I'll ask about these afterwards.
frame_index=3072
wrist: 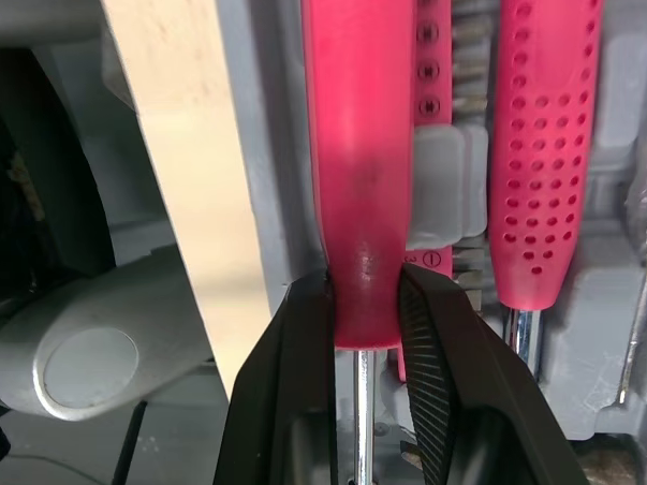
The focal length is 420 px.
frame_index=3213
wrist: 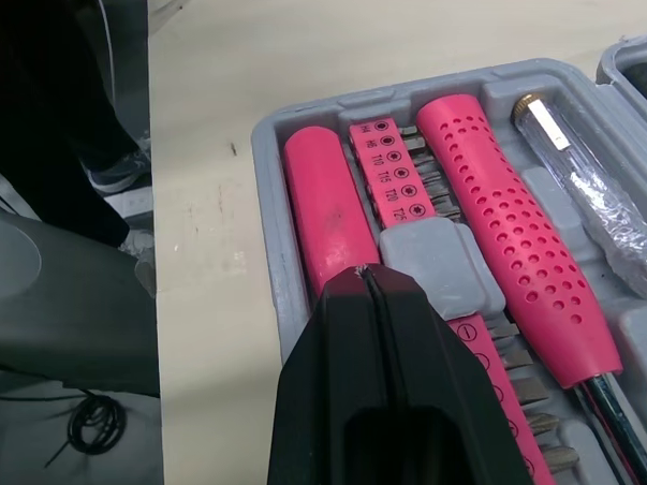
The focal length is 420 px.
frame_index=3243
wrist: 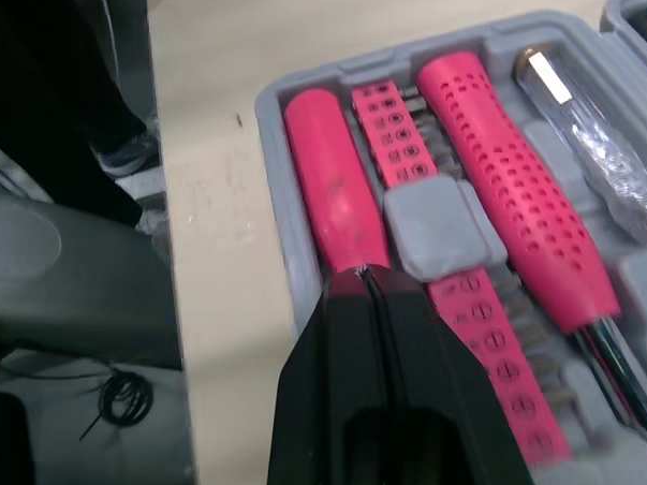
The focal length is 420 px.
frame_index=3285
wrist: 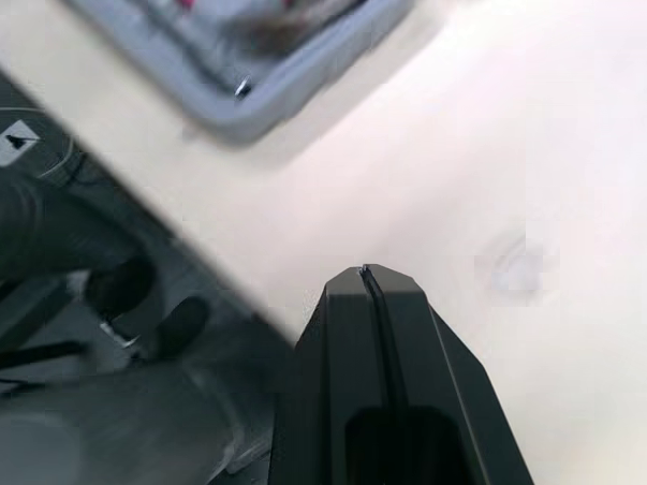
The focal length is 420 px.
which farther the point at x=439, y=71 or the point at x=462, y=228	the point at x=439, y=71
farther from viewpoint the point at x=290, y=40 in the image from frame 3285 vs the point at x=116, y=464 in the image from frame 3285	the point at x=116, y=464 in the image from frame 3285
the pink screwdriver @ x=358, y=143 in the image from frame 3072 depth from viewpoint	8 centimeters
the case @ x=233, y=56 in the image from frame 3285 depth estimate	18 centimeters
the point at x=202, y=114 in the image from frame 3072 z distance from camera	12 centimeters
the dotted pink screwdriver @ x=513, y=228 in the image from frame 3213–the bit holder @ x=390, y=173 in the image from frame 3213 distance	4 centimeters
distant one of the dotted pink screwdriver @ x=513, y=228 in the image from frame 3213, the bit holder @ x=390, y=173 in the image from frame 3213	the bit holder
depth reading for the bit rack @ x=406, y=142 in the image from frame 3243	14 centimeters
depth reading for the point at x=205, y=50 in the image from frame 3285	18 centimeters
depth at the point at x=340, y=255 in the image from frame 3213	12 centimeters
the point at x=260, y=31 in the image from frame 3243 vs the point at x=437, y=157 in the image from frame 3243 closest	the point at x=437, y=157 in the image from frame 3243
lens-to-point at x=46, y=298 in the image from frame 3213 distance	24 centimeters
